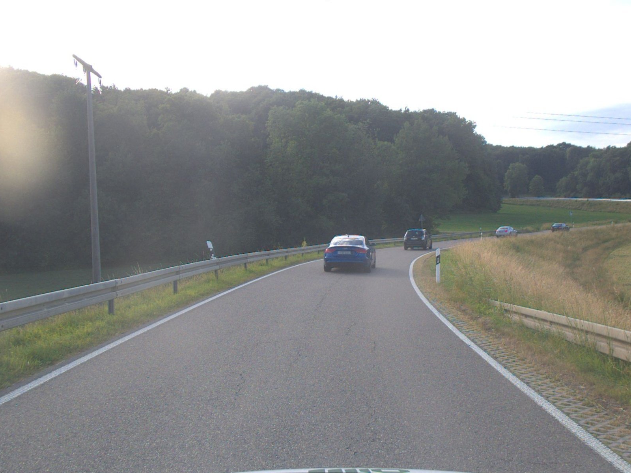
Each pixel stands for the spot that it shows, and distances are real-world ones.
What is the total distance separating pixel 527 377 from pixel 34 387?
16.9ft

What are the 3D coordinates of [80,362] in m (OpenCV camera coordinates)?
(-2.75, 1.40, 7.51)

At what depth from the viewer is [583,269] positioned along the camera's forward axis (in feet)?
201

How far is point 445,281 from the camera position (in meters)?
18.7

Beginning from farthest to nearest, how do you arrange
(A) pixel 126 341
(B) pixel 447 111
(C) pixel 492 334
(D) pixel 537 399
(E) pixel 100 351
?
(B) pixel 447 111
(C) pixel 492 334
(A) pixel 126 341
(E) pixel 100 351
(D) pixel 537 399

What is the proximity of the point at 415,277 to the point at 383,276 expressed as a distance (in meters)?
1.10

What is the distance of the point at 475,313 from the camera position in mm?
12402

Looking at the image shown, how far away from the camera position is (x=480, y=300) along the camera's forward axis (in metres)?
13.8

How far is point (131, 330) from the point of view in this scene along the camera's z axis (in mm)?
9995

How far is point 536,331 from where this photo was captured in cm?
966

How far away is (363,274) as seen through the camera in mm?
22967

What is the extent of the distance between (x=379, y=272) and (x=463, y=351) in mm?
15231

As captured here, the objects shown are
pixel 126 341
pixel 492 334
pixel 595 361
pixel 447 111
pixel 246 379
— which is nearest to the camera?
pixel 246 379

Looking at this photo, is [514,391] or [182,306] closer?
[514,391]

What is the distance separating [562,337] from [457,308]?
4.64 meters

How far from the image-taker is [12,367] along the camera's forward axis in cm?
692

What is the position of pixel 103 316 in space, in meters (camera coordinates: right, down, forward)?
(-3.57, 1.28, 10.79)

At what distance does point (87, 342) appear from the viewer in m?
8.65

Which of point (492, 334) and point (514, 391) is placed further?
point (492, 334)

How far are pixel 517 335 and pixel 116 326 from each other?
621 centimetres

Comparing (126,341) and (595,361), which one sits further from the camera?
(126,341)

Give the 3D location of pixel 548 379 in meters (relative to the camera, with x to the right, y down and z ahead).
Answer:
(2.52, 1.47, 6.86)

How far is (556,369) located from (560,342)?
116cm
